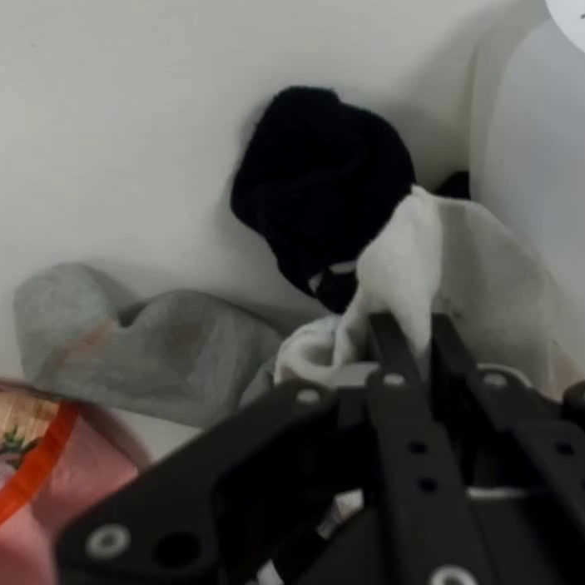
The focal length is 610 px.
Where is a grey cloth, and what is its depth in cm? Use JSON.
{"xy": [167, 357], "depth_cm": 24.2}
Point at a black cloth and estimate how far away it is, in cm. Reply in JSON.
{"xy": [322, 182], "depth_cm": 21.8}
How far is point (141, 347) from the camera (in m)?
0.24
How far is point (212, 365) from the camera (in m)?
0.24
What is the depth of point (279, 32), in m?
0.22
